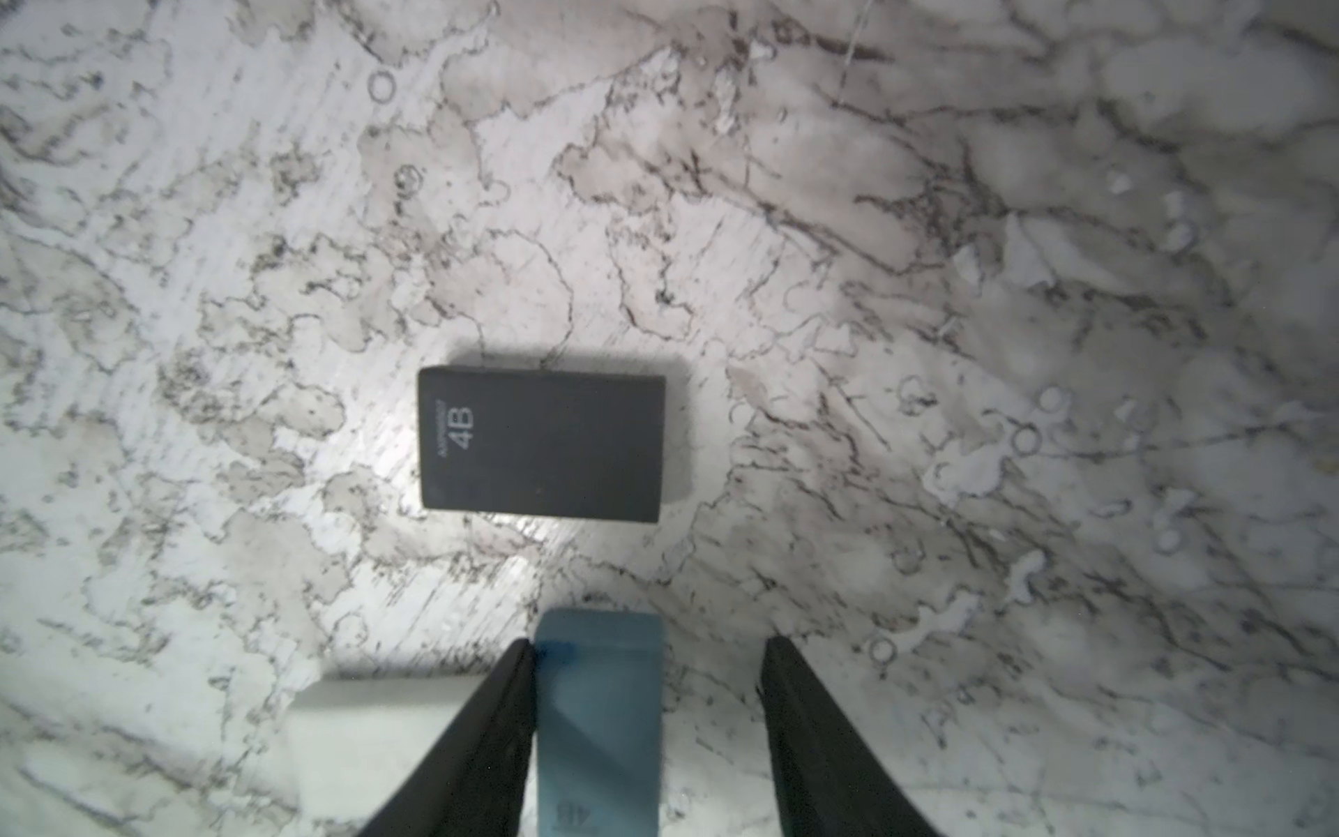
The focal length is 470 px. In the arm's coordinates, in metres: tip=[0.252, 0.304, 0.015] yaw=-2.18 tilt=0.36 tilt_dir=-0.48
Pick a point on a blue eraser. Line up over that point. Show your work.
Blue eraser: at (600, 709)
Where the gripper would land: (655, 673)
Error right in the picture: about -0.010 m
Error up in the picture: about -0.001 m
Picture right, in the arm's axes = (cos(yaw), sin(yaw)) = (cos(-2.18), sin(-2.18)) = (-0.572, -0.820)
Picture up, in the arm's axes = (-sin(yaw), cos(yaw)) = (0.820, -0.572)
Move = error right * picture right + error up * picture up = -0.010 * (-0.572, -0.820) + (-0.001) * (0.820, -0.572) = (0.005, 0.009) m
Target = tip + move = (0.252, 0.304) + (0.005, 0.009) = (0.257, 0.313) m
Distance to move = sqrt(0.005^2 + 0.009^2) = 0.010 m
Lined up already (within 0.02 m)? 0.010 < 0.02, so yes
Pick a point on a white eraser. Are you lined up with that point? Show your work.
White eraser: at (376, 732)
Where the gripper would land: (655, 673)
Error right in the picture: about -0.059 m
Error up in the picture: about -0.014 m
Picture right, in the arm's axes = (cos(yaw), sin(yaw)) = (cos(-2.18), sin(-2.18)) = (-0.572, -0.820)
Picture up, in the arm's axes = (-sin(yaw), cos(yaw)) = (0.820, -0.572)
Move = error right * picture right + error up * picture up = -0.059 * (-0.572, -0.820) + (-0.014) * (0.820, -0.572) = (0.022, 0.056) m
Target = tip + move = (0.252, 0.304) + (0.022, 0.056) = (0.274, 0.360) m
Distance to move = sqrt(0.022^2 + 0.056^2) = 0.060 m
Lined up (within 0.02 m)? 0.060 >= 0.02, so no
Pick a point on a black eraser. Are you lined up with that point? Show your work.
Black eraser: at (542, 443)
Where the gripper would land: (655, 673)
Error right in the picture: about -0.021 m
Error up in the picture: about 0.045 m
Picture right, in the arm's axes = (cos(yaw), sin(yaw)) = (cos(-2.18), sin(-2.18)) = (-0.572, -0.820)
Picture up, in the arm's axes = (-sin(yaw), cos(yaw)) = (0.820, -0.572)
Move = error right * picture right + error up * picture up = -0.021 * (-0.572, -0.820) + 0.045 * (0.820, -0.572) = (0.049, -0.009) m
Target = tip + move = (0.252, 0.304) + (0.049, -0.009) = (0.301, 0.295) m
Distance to move = sqrt(0.049^2 + (-0.009)^2) = 0.050 m
Lined up (within 0.02 m)? 0.050 >= 0.02, so no
